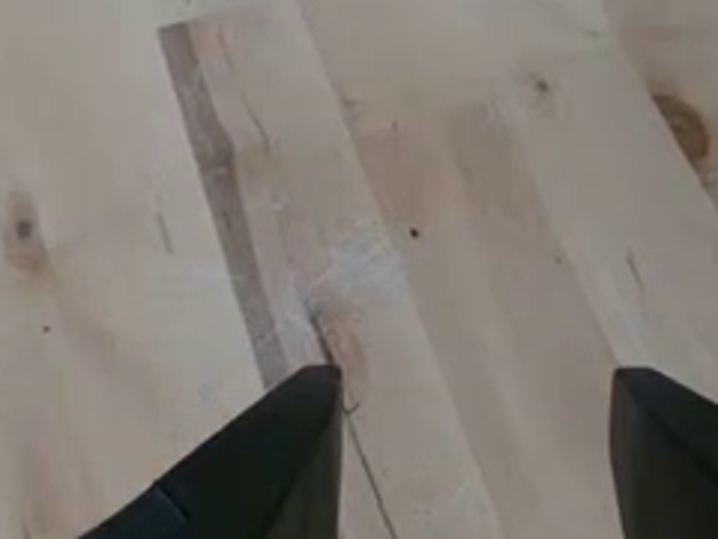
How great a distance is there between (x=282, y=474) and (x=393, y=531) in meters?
0.17

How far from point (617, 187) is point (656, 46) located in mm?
51

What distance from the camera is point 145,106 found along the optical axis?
0.937ft

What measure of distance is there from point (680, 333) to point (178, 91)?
0.519 ft

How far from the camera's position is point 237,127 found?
28.2 centimetres

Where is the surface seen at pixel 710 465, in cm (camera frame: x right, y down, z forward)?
(3.0, 1.6, 8.1)

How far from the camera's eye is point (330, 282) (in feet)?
0.86

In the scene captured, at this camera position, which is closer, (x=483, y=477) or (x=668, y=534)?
(x=668, y=534)

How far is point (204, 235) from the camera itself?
0.880 feet

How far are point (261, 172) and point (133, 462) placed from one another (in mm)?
86

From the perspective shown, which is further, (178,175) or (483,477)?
(178,175)

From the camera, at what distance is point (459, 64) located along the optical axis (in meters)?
0.29

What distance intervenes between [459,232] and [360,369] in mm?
47

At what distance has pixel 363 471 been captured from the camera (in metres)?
0.24

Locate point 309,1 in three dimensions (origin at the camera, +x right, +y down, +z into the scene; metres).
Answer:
(-0.015, -0.083, 0.299)

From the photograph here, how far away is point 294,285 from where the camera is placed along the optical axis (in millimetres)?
261

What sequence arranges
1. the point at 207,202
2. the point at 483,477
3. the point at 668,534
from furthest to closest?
1. the point at 207,202
2. the point at 483,477
3. the point at 668,534

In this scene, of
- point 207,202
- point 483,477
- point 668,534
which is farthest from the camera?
point 207,202

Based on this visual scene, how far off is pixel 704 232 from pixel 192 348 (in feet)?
0.46

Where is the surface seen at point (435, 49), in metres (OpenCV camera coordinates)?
(0.023, -0.066, 0.290)

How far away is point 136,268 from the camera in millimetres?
265

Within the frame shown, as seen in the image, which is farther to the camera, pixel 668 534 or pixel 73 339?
pixel 73 339

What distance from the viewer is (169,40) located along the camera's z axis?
295 millimetres
